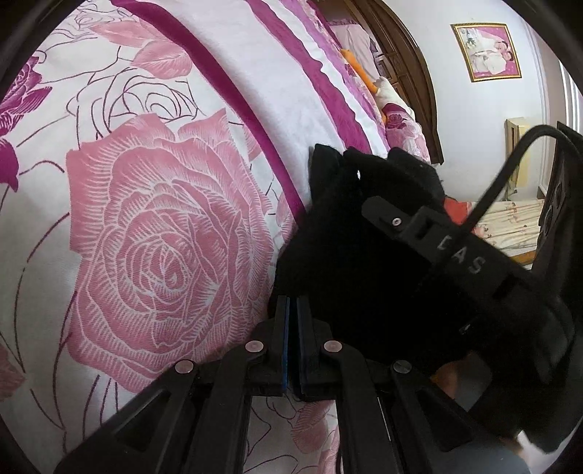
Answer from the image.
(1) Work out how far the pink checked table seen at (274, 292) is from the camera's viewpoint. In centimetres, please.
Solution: I can't see the pink checked table here.
(2) Can you see the floral bedspread?
Solution: Yep.
(3) which one is more distant pixel (439, 109) or pixel (163, 95)
Solution: Pixel (439, 109) is further away.
(4) Tell me the distance from the viewpoint to pixel (147, 210). In centimetres, please.
Solution: 6.5 cm or so.
